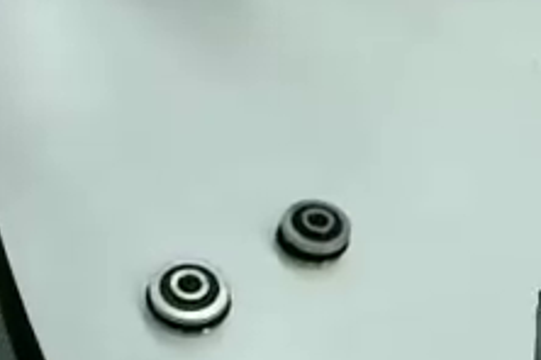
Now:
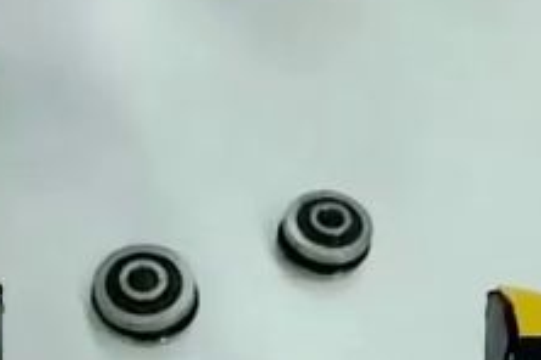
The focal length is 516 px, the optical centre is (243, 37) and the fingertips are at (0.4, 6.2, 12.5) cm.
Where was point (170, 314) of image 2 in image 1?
[212, 310]
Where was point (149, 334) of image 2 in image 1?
[196, 327]
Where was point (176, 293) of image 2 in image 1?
[215, 293]
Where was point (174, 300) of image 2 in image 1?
[214, 298]
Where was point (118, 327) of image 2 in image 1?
[171, 323]
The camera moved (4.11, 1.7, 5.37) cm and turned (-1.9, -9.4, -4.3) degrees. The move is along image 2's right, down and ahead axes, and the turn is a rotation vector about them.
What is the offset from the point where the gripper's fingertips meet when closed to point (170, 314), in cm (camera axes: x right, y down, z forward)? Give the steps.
Match in image 1: (212, 310)
Lens distortion: large, but it has little effect on this depth
With the camera's turn undone = (212, 310) rotated by (1.9, 9.4, 4.3) degrees = (277, 289)
Parallax in x = 277 - 170 = 107 px
Pixels from centre = 277 - 243 = 34 px
Depth = (focal length * move right - pixels from centre * move ahead) / parallax = (516 * 4.11 - 34 * 5.37) / 107 = (2120.76 - 182.58) / 107 = 1938.18 / 107 = 18.1 cm
Right of the camera ≈ -2.9 cm
Down from the camera ≈ 10.9 cm
Offset = (right, down, depth) - fingertips = (-2.9, 10.9, 18.1) - (0.4, 6.2, 12.5) = (-3.3, 4.7, 5.6) cm
If I closed now, would that point be between the fingertips? no
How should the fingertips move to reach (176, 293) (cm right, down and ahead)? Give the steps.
Match in image 1: (215, 293)
Lens distortion: large, but it has little effect on this depth
With the camera's turn undone = (215, 293) rotated by (1.9, 9.4, 4.3) degrees = (281, 273)
Parallax in x = 281 - 176 = 105 px
Pixels from centre = 281 - 243 = 38 px
Depth = (focal length * move right - pixels from centre * move ahead) / parallax = (516 * 4.11 - 38 * 5.37) / 105 = (2120.76 - 204.06) / 105 = 1916.7 / 105 = 18.3 cm
Right of the camera ≈ -2.6 cm
Down from the camera ≈ 10.0 cm
Offset = (right, down, depth) - fingertips = (-2.6, 10.0, 18.3) - (0.4, 6.2, 12.5) = (-3.0, 3.8, 5.8) cm
If I closed now, would that point be between the fingertips? no
